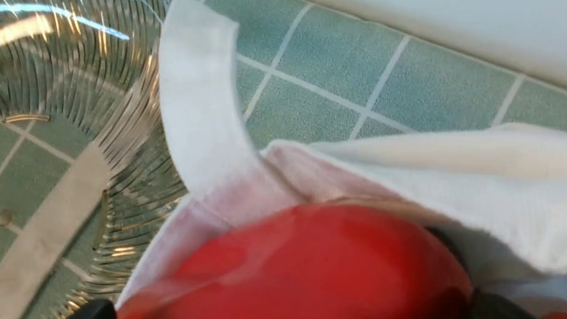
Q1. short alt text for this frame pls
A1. Shiny red object by white cloth and ribbed clear dish

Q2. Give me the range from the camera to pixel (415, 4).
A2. about 22.9 centimeters

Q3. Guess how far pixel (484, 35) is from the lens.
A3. about 22.4 centimeters

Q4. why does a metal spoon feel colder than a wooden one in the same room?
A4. Metal conducts heat away from your hand faster than wood does, even though both are at the same temperature.

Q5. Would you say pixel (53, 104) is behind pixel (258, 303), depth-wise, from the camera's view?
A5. yes

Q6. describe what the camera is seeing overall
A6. A glossy, rounded red object fills the bottom of the view, with a white cloth and its loop just behind it. A clear ribbed dish, probably glass, sits at the left. They're on a green surface with a pale grid pattern, and something smooth and white runs along the top right.

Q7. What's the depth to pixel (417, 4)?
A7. about 22.8 centimeters

